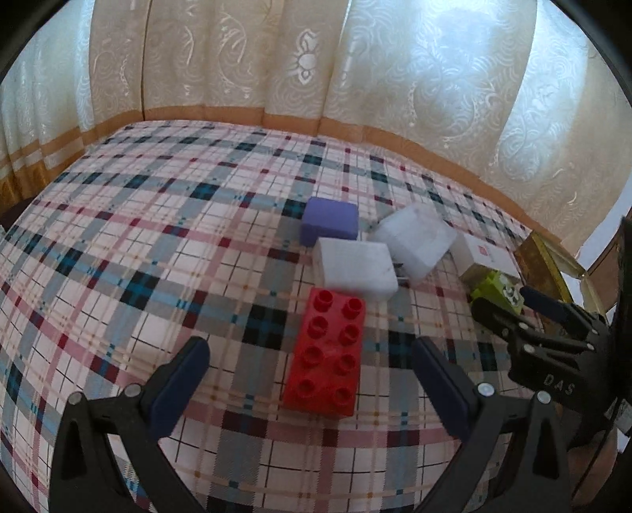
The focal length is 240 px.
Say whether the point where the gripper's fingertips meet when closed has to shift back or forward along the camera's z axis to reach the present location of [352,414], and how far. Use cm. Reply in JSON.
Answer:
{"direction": "back", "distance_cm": 4.1}

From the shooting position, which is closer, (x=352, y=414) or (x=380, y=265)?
(x=352, y=414)

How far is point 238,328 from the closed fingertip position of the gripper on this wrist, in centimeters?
3.8

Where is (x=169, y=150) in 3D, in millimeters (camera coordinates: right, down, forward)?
(-170, -146, 234)

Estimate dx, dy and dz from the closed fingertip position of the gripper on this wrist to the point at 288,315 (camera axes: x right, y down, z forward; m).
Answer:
(-0.012, -0.009, 0.006)

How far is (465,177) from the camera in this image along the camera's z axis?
0.325 meters

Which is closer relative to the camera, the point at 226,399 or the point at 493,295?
the point at 226,399

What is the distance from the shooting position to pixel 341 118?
0.959ft

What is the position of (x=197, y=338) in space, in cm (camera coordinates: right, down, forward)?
(-4.8, 3.0, 9.4)

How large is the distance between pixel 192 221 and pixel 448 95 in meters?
0.367

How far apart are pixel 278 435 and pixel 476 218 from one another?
0.355 m

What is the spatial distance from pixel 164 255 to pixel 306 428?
0.136 meters

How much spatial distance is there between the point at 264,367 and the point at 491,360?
0.169 meters

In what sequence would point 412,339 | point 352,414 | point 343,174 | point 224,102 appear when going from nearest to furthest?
point 352,414 < point 412,339 < point 343,174 < point 224,102

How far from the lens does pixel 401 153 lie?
12.93 inches

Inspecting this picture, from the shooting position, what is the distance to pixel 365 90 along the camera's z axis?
258 mm

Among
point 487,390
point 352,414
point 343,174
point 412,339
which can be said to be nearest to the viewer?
point 487,390

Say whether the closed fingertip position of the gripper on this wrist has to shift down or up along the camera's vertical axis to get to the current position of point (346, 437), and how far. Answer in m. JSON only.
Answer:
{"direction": "down", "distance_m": 0.048}

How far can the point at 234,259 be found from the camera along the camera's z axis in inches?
6.03

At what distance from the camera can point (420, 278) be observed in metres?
0.159

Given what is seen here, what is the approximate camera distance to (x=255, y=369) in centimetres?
11.3

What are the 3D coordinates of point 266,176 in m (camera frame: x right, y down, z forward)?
(-0.042, -0.093, 0.225)

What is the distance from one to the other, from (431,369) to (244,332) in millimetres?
93

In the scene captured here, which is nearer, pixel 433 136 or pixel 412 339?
pixel 412 339

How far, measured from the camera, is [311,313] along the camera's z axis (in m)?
0.118

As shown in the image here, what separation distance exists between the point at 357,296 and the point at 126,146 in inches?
14.07

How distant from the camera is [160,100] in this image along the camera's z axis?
26.9cm
